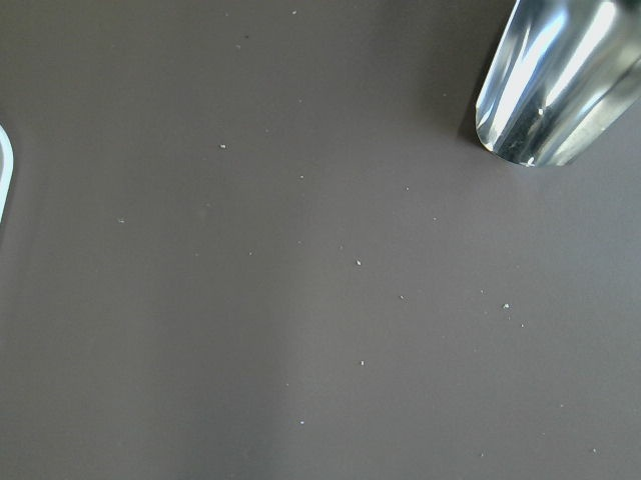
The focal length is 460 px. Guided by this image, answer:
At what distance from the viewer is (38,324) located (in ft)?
1.053

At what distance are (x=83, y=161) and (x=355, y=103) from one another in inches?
7.23

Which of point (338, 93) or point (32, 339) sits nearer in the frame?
point (338, 93)

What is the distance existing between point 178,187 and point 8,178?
115 millimetres

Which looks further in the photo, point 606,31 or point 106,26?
point 106,26

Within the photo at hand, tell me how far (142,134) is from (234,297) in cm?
12.4

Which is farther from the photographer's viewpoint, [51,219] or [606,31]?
[51,219]

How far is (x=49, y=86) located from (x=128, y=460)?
0.865ft

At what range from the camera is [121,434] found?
1.077 ft

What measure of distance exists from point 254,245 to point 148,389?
0.418 ft

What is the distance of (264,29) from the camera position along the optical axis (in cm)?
29.6

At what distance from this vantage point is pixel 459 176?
0.303 metres

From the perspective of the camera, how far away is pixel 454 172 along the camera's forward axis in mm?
302

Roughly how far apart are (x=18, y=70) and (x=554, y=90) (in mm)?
339

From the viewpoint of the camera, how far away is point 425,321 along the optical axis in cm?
31.4

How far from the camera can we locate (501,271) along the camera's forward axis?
308 millimetres

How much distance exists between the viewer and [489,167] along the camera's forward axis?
0.301 metres

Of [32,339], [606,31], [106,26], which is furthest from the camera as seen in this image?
[32,339]

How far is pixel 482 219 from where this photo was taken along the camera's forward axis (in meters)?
0.305

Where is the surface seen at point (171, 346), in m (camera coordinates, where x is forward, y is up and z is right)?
(0.320, -0.075, -0.104)

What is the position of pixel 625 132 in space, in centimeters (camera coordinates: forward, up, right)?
(29.7, 6.8, 19.5)

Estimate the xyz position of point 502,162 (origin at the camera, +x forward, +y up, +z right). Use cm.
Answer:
(30.0, 4.9, 11.7)

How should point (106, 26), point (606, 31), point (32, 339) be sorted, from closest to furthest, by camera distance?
point (606, 31)
point (106, 26)
point (32, 339)
